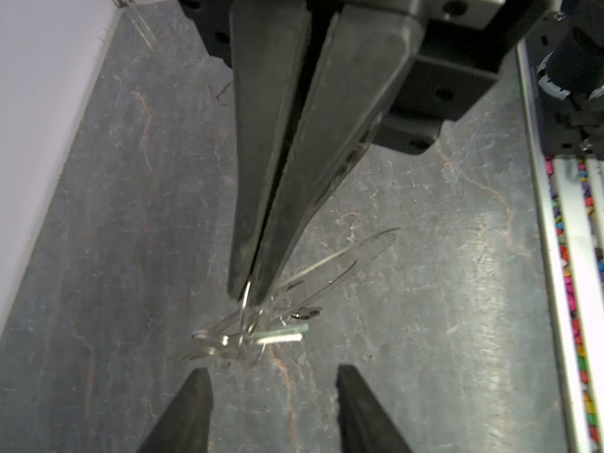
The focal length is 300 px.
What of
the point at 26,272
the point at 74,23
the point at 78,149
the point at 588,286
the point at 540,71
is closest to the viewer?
the point at 588,286

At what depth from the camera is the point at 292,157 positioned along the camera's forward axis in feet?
0.253

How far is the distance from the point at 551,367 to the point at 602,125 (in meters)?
0.254

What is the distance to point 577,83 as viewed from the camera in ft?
1.204

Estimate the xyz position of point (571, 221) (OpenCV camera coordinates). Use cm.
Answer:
(28.8, -0.6, 35.9)

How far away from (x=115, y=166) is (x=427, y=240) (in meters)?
0.487

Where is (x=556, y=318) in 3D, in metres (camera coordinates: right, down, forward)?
(0.252, 0.086, 0.335)

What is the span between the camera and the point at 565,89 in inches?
14.80

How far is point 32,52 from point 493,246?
75.2 cm

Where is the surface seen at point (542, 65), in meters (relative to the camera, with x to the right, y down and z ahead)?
(0.289, -0.184, 0.392)

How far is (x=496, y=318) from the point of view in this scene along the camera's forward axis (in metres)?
0.338

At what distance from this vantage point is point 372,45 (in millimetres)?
73

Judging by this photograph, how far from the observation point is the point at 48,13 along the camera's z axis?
48.1cm

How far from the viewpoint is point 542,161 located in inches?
14.92

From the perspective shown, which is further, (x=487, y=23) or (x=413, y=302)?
(x=413, y=302)

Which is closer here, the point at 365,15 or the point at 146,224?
the point at 365,15

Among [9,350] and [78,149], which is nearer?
[9,350]

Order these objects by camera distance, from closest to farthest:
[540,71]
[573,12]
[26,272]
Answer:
[573,12] < [540,71] < [26,272]

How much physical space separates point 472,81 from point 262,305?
0.282ft

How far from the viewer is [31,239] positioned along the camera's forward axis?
455 millimetres

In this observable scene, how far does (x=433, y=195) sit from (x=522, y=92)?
0.568ft

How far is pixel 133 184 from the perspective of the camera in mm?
456

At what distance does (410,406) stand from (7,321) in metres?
0.573
